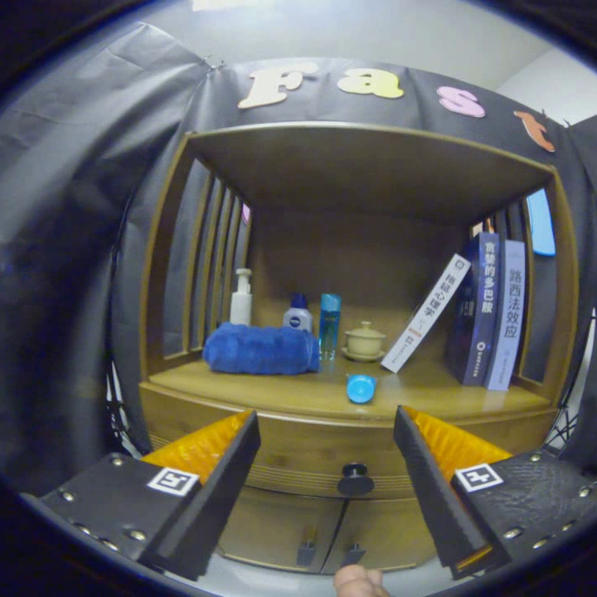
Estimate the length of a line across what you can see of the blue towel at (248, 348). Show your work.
True size ~ 17.0 cm
Edge pixels: (204, 346), (319, 353)
Apparent size = sqrt((319 - 204)**2 + (353 - 346)**2) = 115 px
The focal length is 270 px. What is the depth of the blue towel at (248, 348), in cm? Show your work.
Depth = focal length * true size / apparent size = 270 * 17.0 / 115 = 39.9 cm
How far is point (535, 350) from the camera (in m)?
0.652
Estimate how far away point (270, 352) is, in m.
0.373
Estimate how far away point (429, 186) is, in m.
0.415
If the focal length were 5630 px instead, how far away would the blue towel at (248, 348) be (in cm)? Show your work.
Depth = focal length * true size / apparent size = 5630 * 17.0 / 115 = 832.3 cm
